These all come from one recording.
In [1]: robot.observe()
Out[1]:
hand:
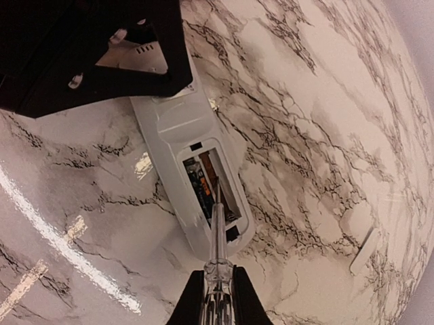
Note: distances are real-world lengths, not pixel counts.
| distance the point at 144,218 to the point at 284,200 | 4.2 inches |
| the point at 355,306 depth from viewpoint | 8.9 inches |
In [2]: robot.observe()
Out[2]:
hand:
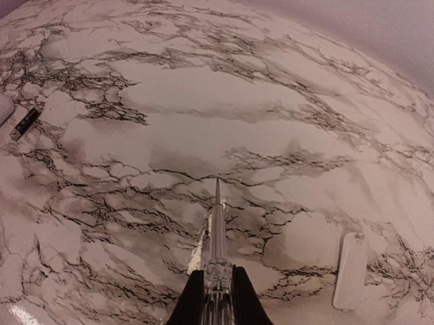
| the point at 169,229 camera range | 6.0 inches |
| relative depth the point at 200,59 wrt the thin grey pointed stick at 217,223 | 5.5 inches |
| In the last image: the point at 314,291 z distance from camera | 5.5 inches |
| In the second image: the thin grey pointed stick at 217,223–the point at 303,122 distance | 6.1 inches |
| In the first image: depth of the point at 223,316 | 3.0 inches |
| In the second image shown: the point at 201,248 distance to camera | 5.9 inches |
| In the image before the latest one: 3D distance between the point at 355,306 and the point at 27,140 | 15.1 inches |
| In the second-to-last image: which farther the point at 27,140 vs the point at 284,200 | the point at 284,200 |
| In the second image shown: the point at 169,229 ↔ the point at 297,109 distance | 6.7 inches |
